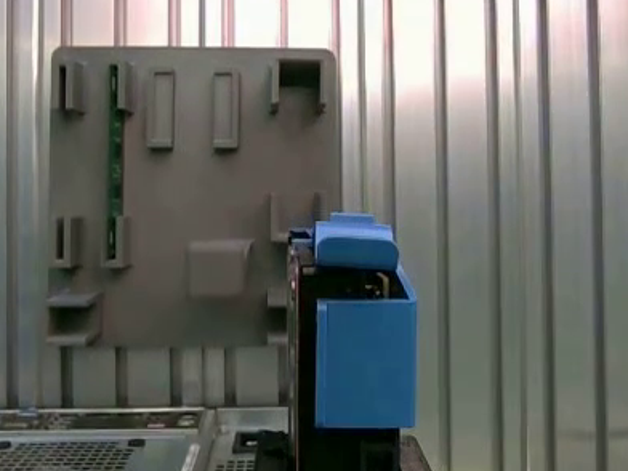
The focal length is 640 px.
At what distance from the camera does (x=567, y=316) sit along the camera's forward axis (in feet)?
1.580

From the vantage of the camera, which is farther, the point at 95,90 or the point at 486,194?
the point at 486,194

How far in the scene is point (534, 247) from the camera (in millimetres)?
477

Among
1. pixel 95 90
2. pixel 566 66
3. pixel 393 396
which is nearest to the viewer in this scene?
pixel 393 396

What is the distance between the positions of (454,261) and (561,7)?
0.209 meters

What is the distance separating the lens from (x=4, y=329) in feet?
1.507

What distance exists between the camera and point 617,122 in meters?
0.476

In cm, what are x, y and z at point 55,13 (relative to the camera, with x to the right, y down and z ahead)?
(-19.0, -16.2, 44.8)

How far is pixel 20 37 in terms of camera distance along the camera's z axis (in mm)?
448

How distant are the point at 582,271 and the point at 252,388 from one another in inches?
10.25

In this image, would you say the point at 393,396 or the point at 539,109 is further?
the point at 539,109

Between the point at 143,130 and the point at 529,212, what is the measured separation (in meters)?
0.290

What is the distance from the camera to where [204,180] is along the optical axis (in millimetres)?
453

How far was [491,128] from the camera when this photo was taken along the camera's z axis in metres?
0.474

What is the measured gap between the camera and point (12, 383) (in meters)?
0.462

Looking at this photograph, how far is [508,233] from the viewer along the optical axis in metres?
0.476

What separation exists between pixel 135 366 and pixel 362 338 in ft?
1.246

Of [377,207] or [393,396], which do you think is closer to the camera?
[393,396]

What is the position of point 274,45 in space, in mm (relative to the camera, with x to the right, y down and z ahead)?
(-29, -140, 458)

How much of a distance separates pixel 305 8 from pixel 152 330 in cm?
26.0

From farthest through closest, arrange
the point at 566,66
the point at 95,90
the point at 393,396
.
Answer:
the point at 566,66, the point at 95,90, the point at 393,396

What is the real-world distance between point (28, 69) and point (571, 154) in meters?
0.407

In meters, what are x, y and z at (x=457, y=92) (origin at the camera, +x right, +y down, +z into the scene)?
(0.107, -0.107, 0.468)
